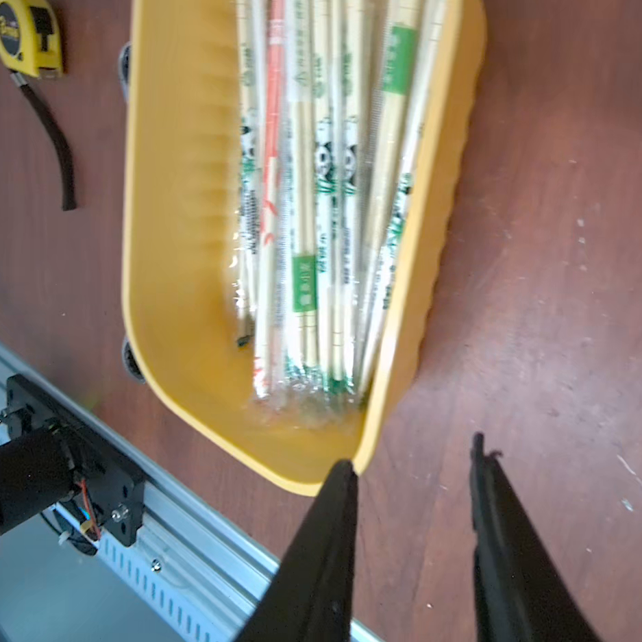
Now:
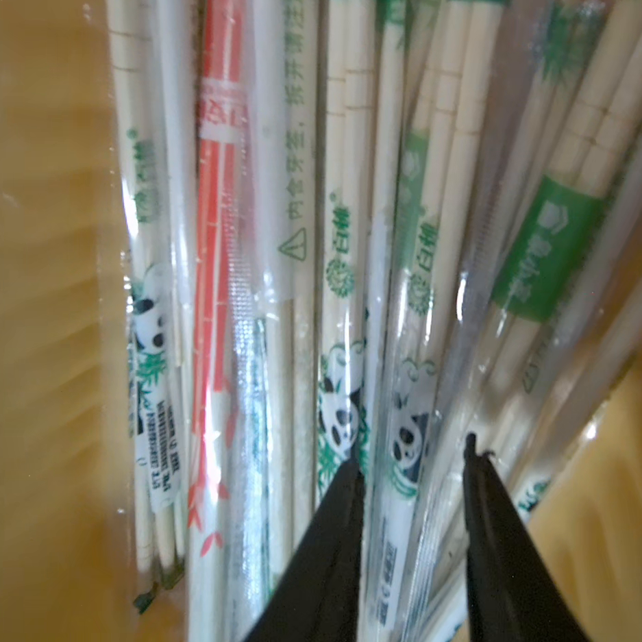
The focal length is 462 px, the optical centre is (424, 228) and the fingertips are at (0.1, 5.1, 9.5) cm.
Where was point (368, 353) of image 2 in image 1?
[332, 123]
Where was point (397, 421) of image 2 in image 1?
[344, 154]
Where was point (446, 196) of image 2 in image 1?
[354, 40]
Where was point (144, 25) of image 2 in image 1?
[249, 1]
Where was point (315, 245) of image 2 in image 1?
[310, 78]
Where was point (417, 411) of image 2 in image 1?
[351, 144]
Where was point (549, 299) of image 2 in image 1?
[401, 81]
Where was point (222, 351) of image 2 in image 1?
[275, 137]
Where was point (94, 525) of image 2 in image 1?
[217, 298]
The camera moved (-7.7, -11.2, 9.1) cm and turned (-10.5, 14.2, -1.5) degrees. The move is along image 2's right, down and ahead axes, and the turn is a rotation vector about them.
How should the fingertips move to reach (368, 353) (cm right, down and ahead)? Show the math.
In image 1: (332, 123)
Lens distortion: small
Corrected for the turn = (332, 123) rotated by (10.5, -14.2, 1.5) degrees = (197, 10)
Parallax in y = 10 - 353 = -343 px
Pixels from centre = 10 - 228 = -218 px
Depth = (focal length * move down - pixels from centre * move ahead) / parallax = (462 * (-11.2) - (-218) * 9.1) / (-343) = (-5174.4 - (-1983.8)) / (-343) = -3190.6 / (-343) = 9.3 cm
Right of the camera ≈ -1.1 cm
Down from the camera ≈ 2.3 cm
Offset = (right, down, depth) - fingertips = (-1.1, 2.3, 9.3) - (0.1, 5.1, 9.5) = (-1.2, -2.8, -0.2) cm
Is that point where the fingertips would close? no
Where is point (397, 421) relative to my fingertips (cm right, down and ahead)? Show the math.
In image 1: (344, 154)
Lens distortion: small
Corrected for the turn = (344, 154) rotated by (10.5, -14.2, 1.5) degrees = (214, 49)
Parallax in y = 49 - 421 = -372 px
Pixels from centre = 49 - 228 = -179 px
Depth = (focal length * move down - pixels from centre * move ahead) / parallax = (462 * (-11.2) - (-179) * 9.1) / (-372) = (-5174.4 - (-1628.9)) / (-372) = -3545.5 / (-372) = 9.5 cm
Right of the camera ≈ -0.6 cm
Down from the camera ≈ 3.7 cm
Offset = (right, down, depth) - fingertips = (-0.6, 3.7, 9.5) - (0.1, 5.1, 9.5) = (-0.7, -1.4, 0.0) cm
Is that point where the fingertips would close? maybe
